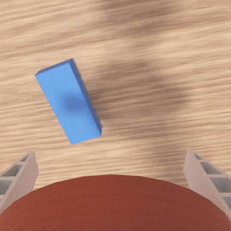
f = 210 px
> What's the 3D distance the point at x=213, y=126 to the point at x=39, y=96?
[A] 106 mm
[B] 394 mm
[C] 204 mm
C
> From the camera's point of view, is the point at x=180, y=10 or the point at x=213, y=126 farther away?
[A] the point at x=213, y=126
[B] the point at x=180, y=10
A
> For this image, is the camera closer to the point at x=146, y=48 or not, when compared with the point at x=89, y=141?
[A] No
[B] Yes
B
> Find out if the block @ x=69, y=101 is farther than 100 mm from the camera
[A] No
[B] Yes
B
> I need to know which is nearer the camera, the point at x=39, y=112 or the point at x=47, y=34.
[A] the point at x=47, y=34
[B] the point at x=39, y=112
A
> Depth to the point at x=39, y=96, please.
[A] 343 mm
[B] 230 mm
B
